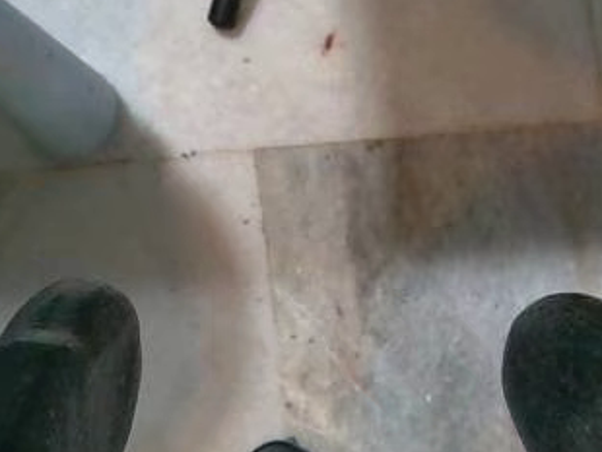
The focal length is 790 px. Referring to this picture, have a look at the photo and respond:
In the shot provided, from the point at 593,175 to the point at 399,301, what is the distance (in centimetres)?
20.0

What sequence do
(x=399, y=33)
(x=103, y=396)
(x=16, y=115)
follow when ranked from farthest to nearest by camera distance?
(x=399, y=33) → (x=16, y=115) → (x=103, y=396)

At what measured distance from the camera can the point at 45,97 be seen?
600 millimetres

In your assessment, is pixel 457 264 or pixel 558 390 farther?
pixel 457 264

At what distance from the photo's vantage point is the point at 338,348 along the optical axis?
662 mm

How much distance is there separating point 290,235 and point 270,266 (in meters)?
0.032

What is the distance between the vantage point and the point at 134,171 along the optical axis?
0.694 meters

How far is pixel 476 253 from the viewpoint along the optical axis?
673 millimetres

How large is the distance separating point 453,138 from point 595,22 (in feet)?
0.542

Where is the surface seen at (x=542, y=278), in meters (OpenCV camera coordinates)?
(0.204, 0.045, 0.668)

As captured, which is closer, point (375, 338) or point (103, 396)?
point (103, 396)

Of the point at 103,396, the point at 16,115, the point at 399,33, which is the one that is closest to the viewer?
the point at 103,396

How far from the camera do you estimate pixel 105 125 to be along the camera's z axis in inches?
26.92

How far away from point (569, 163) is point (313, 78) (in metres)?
0.235

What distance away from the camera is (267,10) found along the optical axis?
2.353 feet

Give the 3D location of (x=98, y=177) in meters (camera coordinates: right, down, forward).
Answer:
(-0.182, -0.043, 0.693)

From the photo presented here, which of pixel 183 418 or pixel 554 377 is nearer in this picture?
pixel 554 377

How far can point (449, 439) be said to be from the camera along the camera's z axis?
0.644m

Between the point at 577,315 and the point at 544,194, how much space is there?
2.023 ft

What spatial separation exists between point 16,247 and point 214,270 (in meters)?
0.178

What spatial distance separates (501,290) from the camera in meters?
0.667

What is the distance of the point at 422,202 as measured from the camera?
683mm

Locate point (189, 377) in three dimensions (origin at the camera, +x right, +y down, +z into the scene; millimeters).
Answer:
(-96, 130, 661)
